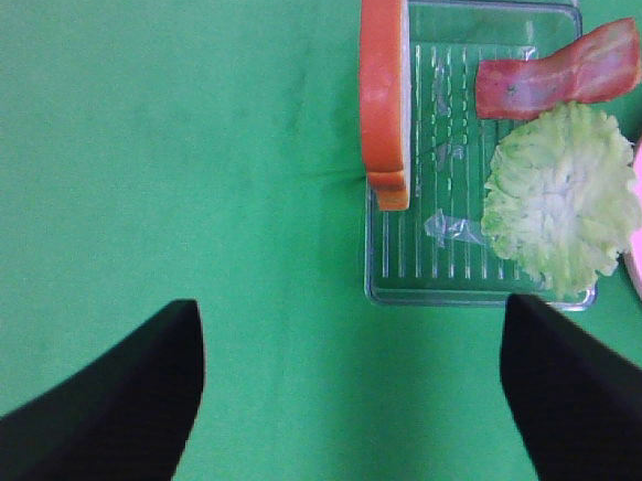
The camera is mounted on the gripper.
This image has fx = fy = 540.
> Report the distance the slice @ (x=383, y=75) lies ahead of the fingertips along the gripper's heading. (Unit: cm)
Looks like 13.3 centimetres.
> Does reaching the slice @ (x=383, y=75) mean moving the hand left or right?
From what I can see, right.
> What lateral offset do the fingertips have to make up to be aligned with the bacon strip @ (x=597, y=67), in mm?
Probably 147 millimetres to the right.
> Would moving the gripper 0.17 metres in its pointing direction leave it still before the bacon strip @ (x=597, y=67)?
yep
